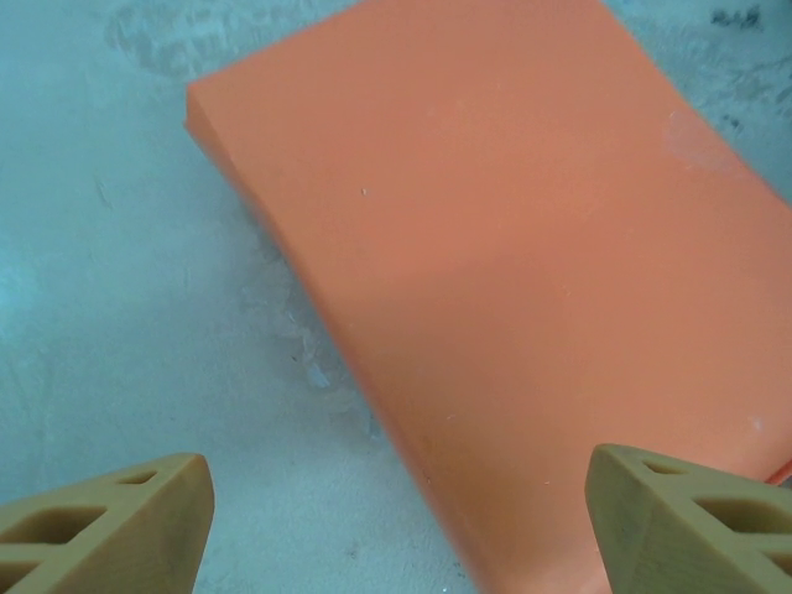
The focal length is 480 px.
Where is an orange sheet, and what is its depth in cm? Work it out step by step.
Location: (542, 265)
Endpoints: (352, 367), (717, 136)
Apparent size = √((717 − 352)² + (367 − 136)²) = 432 px
True size ≈ 14.7 cm
Distance = focal length × true size / apparent size = 480 × 14.7 / 432 = 16.3 cm
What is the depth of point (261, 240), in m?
0.23
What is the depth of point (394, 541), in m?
0.19
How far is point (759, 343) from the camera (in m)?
0.14
